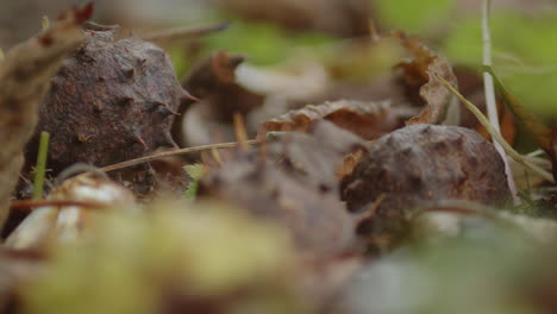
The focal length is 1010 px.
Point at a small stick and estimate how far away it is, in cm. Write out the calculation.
Position in the image: (179, 152)
Opposite edges: (100, 169), (264, 139)
Size in the image = sqrt((264 - 100)^2 + (169 - 139)^2) = 167 px
Physical size: about 5.2 cm
Distance = focal length * physical size / size in the image = 1010 * 5.2 / 167 = 31.4 cm
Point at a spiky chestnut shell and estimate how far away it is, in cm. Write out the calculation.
Position in the image: (421, 176)
Opposite edges: (343, 199), (498, 154)
Size in the image = sqrt((498 - 343)^2 + (199 - 154)^2) = 161 px
Physical size: about 4.4 cm
Distance = focal length * physical size / size in the image = 1010 * 4.4 / 161 = 27.6 cm
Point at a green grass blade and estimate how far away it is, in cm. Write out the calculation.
Position in the image: (41, 165)
Opposite edges: (37, 198), (45, 132)
Size in the image = sqrt((45 - 37)^2 + (198 - 132)^2) = 66 px
Physical size: about 1.8 cm
Distance = focal length * physical size / size in the image = 1010 * 1.8 / 66 = 27.5 cm
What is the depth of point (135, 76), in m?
0.316
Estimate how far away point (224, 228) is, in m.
0.208
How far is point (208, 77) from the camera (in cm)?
44.1
